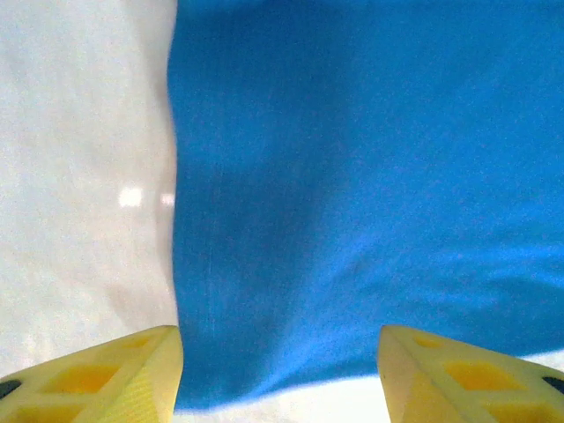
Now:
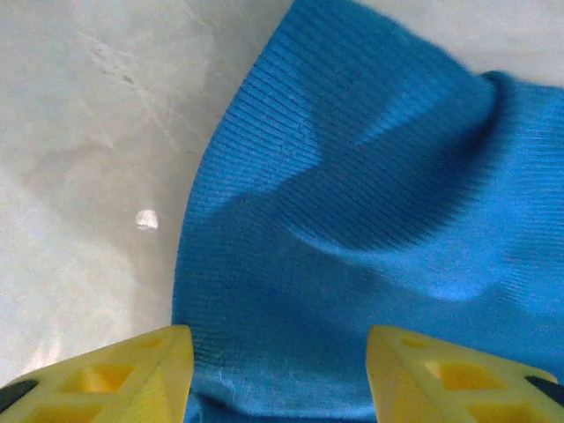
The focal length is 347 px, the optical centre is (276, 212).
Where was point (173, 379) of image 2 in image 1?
on the gripper
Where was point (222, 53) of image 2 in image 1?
out of view
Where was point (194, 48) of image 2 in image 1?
out of view
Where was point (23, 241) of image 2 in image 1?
out of view
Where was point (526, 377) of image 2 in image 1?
on the gripper
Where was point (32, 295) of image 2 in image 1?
out of view
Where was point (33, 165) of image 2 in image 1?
out of view
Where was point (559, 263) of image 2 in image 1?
out of view
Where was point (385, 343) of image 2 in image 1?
on the gripper
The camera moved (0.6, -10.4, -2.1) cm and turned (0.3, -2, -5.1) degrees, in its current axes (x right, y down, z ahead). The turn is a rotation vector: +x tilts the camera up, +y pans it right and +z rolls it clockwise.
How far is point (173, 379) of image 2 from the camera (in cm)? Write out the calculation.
Same point in image 1: it moves with the camera, so can't triangulate
Depth ≈ 7.7 cm
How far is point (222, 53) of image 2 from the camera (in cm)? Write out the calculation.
Same point in image 1: out of view, so can't triangulate
Depth ≈ 8.0 cm
